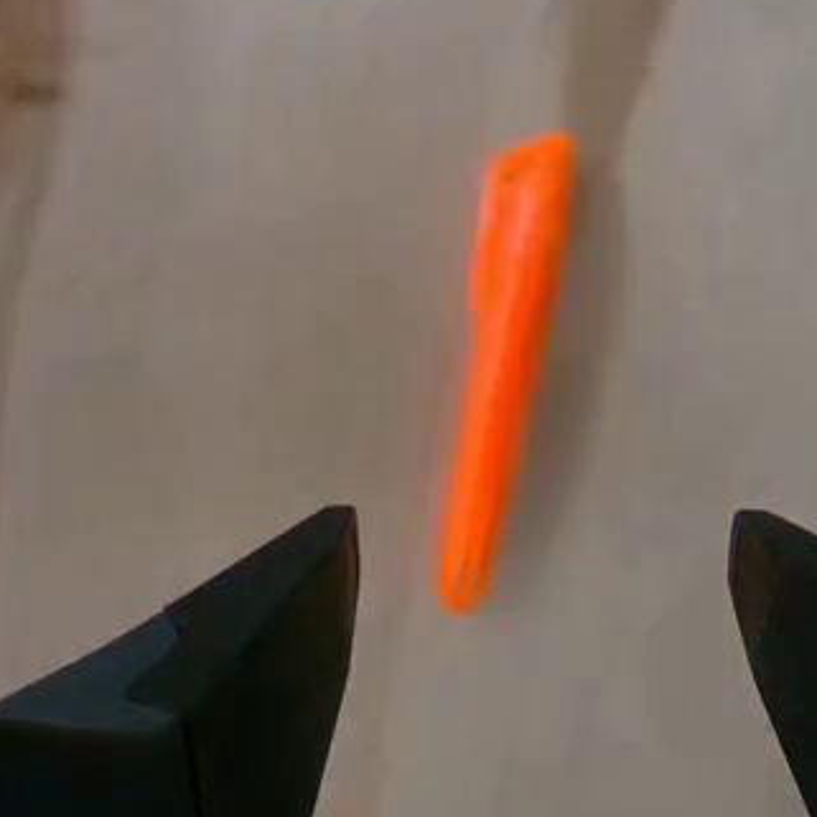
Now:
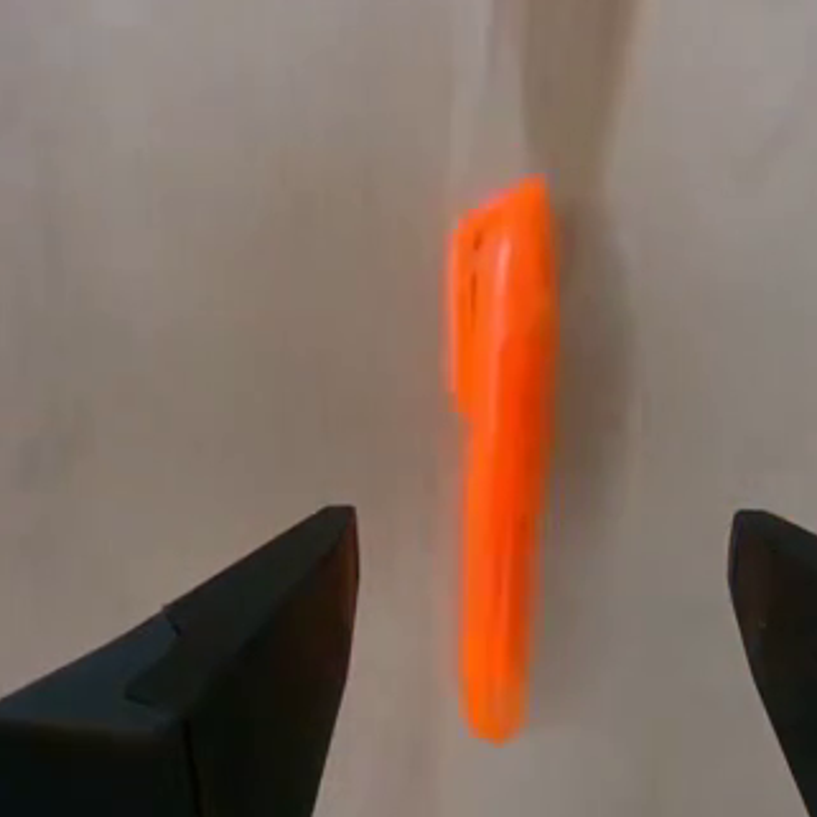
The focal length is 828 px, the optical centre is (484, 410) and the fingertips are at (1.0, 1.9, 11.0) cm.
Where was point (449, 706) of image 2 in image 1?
[426, 579]
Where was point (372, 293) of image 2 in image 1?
[416, 207]
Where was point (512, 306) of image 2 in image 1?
[528, 254]
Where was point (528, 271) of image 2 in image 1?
[546, 223]
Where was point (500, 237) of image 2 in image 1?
[528, 183]
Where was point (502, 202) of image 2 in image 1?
[534, 148]
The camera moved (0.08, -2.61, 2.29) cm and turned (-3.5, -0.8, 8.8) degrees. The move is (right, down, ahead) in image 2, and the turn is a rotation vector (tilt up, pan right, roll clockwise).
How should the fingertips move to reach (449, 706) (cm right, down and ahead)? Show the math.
In image 1: (426, 579)
Lens distortion: small
Without the rotation = (426, 579) rotated by (3.5, 0.8, -8.8) degrees = (461, 533)
Disparity in y = 533 - 706 = -173 px
Pixels from centre = 533 - 410 = 123 px
Depth = (focal length * move down - pixels from centre * move ahead) / disparity = (828 * (-2.61) - 123 * 2.29) / (-173) = (-2161.08 - 281.67) / (-173) = -2442.75 / (-173) = 14.1 cm
Right of the camera = (x - centre x) * depth / focal length = (449 - 484) * 14.1 / 828 = -0.6 cm
Down from the camera = (y - centre y) * depth / focal length = (706 - 410) * 14.1 / 828 = 5.0 cm
Offset = (right, down, depth) - fingertips = (-0.6, 5.0, 14.1) - (1.0, 1.9, 11.0) = (-1.6, 3.1, 3.1) cm
Would the fingertips close on that exact spot? no
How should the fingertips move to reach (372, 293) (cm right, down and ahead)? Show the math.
In image 1: (416, 207)
Lens distortion: small
Without the rotation = (416, 207) rotated by (3.5, 0.8, -8.8) degrees = (392, 165)
Disparity in y = 165 - 293 = -128 px
Pixels from centre = 165 - 410 = -245 px
Depth = (focal length * move down - pixels from centre * move ahead) / disparity = (828 * (-2.61) - (-245) * 2.29) / (-128) = (-2161.08 - (-561.05)) / (-128) = -1600.03 / (-128) = 12.5 cm
Right of the camera = (x - centre x) * depth / focal length = (372 - 484) * 12.5 / 828 = -1.7 cm
Down from the camera = (y - centre y) * depth / focal length = (293 - 410) * 12.5 / 828 = -1.8 cm
Offset = (right, down, depth) - fingertips = (-1.7, -1.8, 12.5) - (1.0, 1.9, 11.0) = (-2.7, -3.7, 1.5) cm
Would the fingertips close on that exact spot? no
